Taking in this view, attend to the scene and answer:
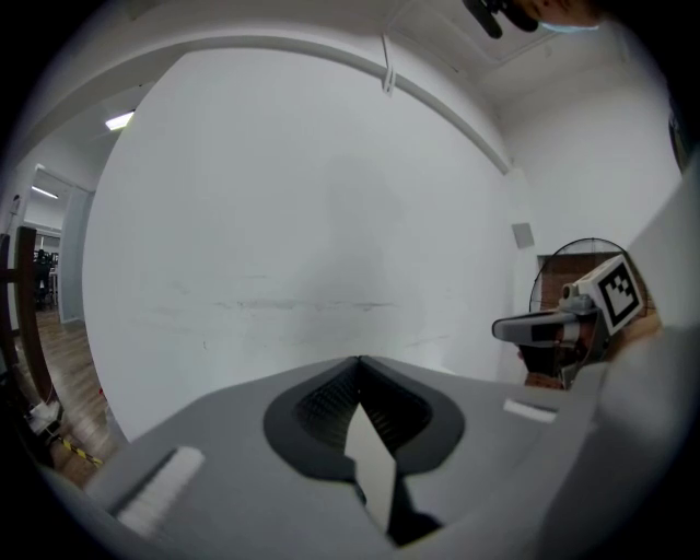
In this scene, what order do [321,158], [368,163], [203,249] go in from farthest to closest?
[368,163] → [321,158] → [203,249]

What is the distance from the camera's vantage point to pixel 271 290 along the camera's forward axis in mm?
382

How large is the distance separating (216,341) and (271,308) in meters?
0.17

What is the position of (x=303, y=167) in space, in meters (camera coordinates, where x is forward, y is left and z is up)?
(0.394, 0.132, 0.307)

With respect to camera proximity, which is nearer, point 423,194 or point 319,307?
point 319,307

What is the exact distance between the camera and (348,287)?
0.46 metres

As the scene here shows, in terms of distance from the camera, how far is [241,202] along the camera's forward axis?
341 millimetres

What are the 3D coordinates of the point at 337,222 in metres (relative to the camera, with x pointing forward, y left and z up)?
(0.439, 0.039, 0.157)

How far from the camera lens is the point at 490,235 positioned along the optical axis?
79.1cm

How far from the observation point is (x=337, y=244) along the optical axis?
0.44m

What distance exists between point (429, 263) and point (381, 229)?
0.769ft

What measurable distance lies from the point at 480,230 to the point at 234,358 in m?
1.17

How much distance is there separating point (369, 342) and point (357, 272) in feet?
0.72

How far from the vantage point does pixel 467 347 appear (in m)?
0.72

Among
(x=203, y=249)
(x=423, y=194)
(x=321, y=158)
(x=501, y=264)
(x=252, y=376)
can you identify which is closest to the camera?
(x=203, y=249)

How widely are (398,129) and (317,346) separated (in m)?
0.84

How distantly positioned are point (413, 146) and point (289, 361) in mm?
893

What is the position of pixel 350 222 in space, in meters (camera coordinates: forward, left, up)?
(0.455, 0.003, 0.162)

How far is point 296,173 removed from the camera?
1.274 feet

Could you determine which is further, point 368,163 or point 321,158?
point 368,163

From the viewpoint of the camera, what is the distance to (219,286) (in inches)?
13.05

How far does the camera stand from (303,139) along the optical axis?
1.267 feet

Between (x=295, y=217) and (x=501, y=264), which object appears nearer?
(x=295, y=217)
